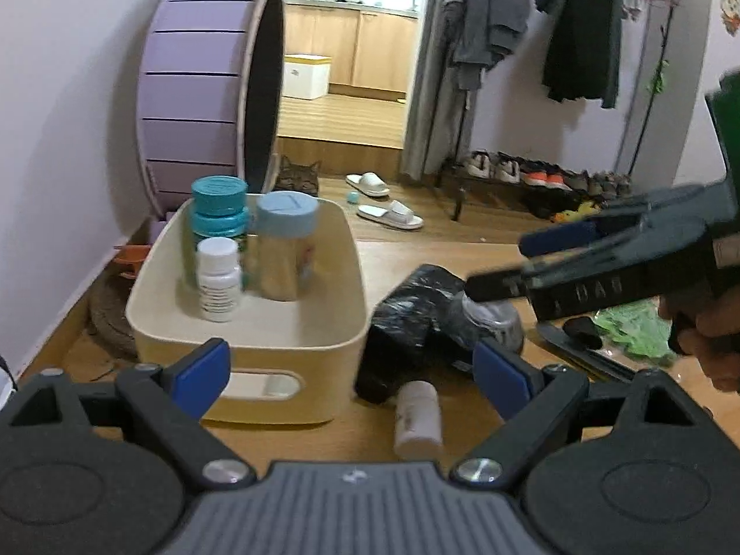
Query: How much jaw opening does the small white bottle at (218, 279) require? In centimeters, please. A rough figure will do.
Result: about 3 centimeters
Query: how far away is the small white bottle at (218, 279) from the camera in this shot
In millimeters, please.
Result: about 306 millimeters
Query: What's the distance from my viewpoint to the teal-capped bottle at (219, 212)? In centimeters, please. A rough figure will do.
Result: about 32 centimeters
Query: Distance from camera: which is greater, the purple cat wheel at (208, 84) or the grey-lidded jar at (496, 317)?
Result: the purple cat wheel
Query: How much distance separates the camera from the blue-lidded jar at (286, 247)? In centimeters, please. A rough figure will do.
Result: about 34 centimeters
